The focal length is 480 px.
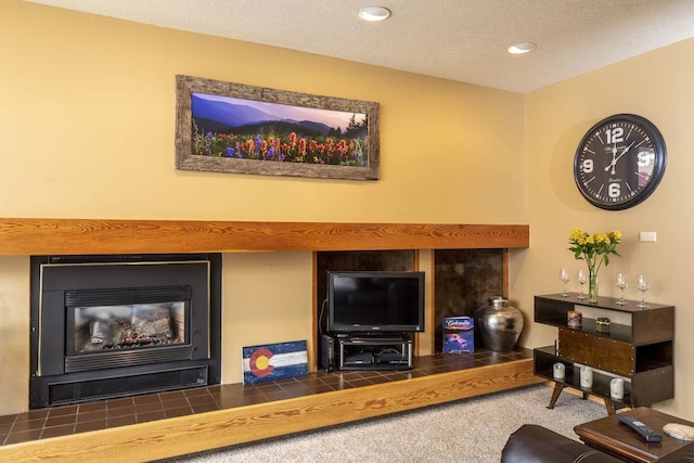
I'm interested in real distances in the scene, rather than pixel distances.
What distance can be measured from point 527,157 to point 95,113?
366 centimetres

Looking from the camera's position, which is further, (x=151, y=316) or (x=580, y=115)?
(x=580, y=115)

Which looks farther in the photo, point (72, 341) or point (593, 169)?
point (593, 169)

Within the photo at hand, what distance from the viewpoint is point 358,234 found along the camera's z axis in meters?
3.75

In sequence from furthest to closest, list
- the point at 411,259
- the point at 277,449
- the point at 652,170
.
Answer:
the point at 411,259
the point at 652,170
the point at 277,449

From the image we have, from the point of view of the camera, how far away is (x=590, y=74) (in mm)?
4000

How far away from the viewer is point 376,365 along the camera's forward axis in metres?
3.76

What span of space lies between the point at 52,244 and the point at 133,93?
1.07 metres

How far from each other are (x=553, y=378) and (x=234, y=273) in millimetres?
2542

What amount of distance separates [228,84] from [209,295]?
1.49 m

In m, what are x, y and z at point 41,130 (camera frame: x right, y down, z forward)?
(-1.83, -0.61, 2.91)

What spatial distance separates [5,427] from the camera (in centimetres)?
269

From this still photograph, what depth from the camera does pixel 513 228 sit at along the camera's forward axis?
4.46m

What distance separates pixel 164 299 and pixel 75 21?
184 centimetres

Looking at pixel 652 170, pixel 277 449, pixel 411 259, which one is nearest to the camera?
pixel 277 449

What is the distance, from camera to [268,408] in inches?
120

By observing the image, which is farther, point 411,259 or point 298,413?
point 411,259

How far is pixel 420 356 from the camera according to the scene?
13.7 feet

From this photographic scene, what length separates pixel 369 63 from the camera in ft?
12.8

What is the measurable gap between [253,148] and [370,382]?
188 centimetres

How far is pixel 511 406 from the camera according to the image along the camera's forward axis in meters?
3.70

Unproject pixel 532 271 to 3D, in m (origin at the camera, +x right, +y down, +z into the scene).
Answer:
(1.72, 0.37, 4.49)

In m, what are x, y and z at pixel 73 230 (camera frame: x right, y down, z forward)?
(-1.63, -0.01, 2.88)
